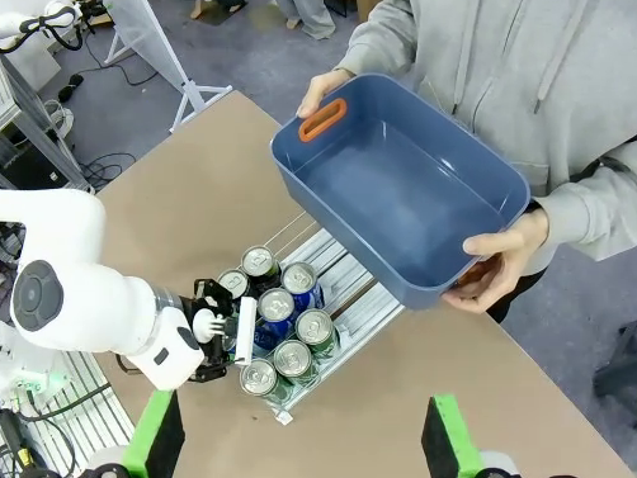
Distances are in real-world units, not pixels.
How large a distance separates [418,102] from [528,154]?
16.5cm

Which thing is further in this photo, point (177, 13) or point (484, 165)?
point (177, 13)

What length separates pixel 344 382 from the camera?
716mm

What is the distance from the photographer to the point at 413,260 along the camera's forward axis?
0.573m

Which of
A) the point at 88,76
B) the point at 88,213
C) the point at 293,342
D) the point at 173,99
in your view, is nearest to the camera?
the point at 88,213

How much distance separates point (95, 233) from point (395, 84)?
0.430 meters

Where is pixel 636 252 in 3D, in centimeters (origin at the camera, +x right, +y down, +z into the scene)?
(138.8, 3.0, 165.2)

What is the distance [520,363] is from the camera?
0.690 meters

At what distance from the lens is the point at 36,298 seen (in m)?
0.352

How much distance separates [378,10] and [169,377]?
62.1 centimetres

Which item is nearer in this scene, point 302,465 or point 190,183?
point 302,465

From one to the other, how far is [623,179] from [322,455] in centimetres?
59.7

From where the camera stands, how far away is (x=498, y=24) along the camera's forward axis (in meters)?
0.474

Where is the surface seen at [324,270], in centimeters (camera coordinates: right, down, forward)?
(1.0, 5.6, 80.3)

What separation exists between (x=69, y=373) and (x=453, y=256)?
87.7 centimetres

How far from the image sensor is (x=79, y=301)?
0.362 m

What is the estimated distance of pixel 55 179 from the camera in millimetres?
1871

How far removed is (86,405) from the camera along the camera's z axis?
0.876 m

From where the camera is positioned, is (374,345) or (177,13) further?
(177,13)

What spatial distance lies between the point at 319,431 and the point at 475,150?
484mm

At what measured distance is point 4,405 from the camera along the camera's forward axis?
86.8 centimetres

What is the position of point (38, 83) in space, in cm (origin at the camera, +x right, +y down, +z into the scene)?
(-185.7, -109.6, 254.8)

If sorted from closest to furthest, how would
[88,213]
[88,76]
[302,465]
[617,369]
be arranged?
[88,213]
[302,465]
[617,369]
[88,76]
